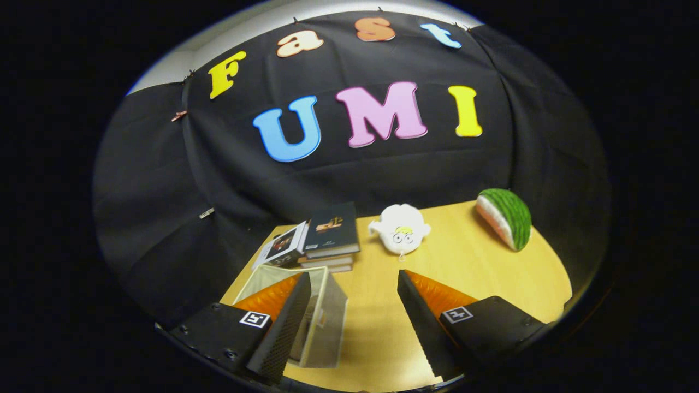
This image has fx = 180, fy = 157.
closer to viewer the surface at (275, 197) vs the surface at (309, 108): The surface at (309, 108)
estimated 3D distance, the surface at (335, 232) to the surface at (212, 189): 89.6 cm
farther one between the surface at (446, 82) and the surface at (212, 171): The surface at (212, 171)
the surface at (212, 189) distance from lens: 84.8 cm
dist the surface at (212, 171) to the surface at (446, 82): 138.5 cm
